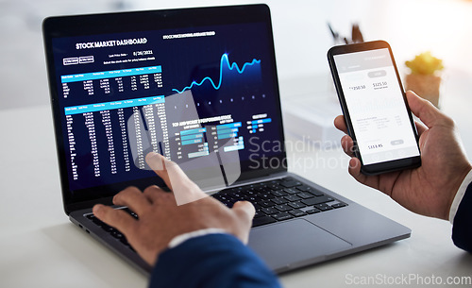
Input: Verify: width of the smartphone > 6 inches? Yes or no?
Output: No
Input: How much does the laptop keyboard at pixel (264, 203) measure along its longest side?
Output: 10.9 inches
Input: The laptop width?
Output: 12.3 inches
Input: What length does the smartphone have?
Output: 5.8 inches
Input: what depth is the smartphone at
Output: 38.2 inches
